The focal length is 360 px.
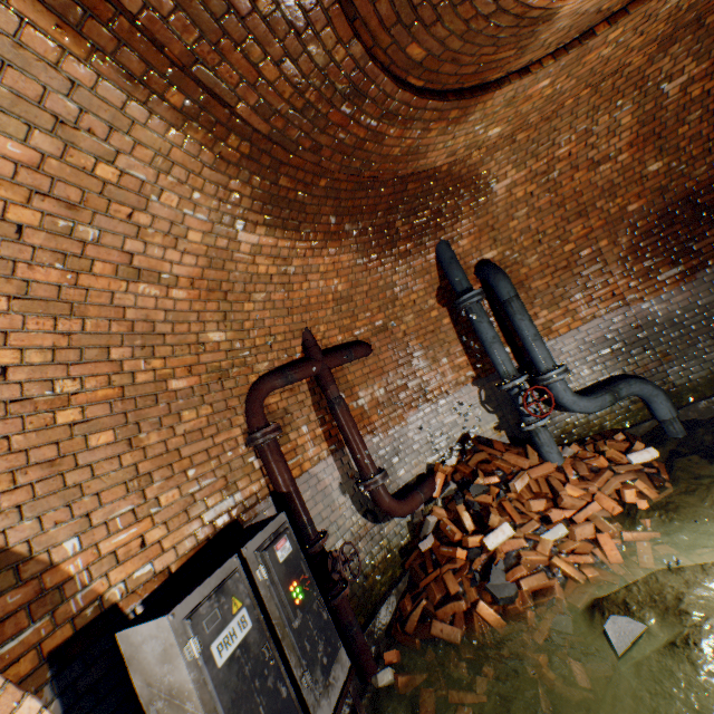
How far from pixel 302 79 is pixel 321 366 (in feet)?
9.01

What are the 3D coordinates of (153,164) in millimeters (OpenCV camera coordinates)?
(-1255, -1187, 2201)

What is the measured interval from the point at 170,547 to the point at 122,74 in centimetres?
286

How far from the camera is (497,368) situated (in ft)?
16.1

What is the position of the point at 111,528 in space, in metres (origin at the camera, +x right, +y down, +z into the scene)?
(-1.55, 1.08, 2.25)

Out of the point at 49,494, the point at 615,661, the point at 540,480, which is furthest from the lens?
the point at 540,480

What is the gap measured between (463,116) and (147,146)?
2688mm

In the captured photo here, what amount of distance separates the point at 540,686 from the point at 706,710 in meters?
1.21

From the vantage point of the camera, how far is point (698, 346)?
5.12 m

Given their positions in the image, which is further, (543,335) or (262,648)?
(543,335)

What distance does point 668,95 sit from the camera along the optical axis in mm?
4312

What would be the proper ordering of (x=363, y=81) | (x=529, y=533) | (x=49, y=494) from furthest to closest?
(x=529, y=533) → (x=363, y=81) → (x=49, y=494)

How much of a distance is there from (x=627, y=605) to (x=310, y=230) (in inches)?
168

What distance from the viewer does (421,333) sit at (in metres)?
5.47

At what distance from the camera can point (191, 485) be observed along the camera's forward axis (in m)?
2.87

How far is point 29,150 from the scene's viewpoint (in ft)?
5.57

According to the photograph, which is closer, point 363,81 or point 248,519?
point 363,81

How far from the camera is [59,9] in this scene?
4.84 ft

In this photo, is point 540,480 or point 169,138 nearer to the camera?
point 169,138

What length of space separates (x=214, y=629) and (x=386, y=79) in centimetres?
364

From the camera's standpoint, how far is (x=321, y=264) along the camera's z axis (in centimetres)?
417

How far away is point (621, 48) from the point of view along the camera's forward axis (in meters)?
3.41

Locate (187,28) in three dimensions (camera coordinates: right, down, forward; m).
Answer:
(-0.80, -1.55, 1.68)
